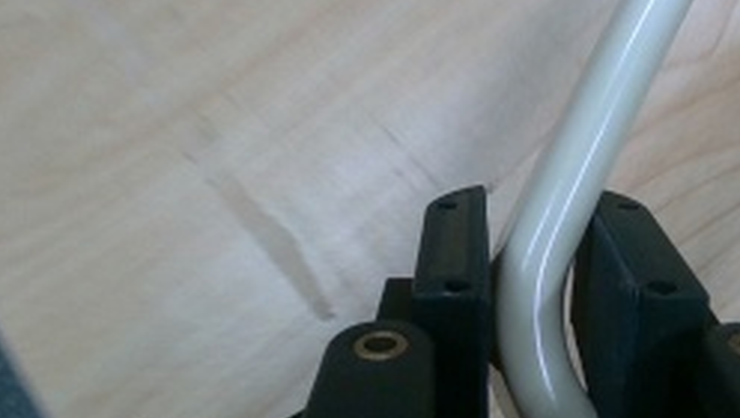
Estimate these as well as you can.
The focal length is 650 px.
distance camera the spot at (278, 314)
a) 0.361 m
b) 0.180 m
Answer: b
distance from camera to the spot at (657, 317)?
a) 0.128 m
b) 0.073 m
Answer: b
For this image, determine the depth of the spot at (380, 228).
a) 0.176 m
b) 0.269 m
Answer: a
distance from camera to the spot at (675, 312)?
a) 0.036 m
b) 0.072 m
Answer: b
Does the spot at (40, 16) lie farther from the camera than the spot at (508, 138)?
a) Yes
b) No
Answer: a
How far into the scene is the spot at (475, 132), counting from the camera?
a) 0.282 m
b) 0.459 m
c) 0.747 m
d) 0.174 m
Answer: d
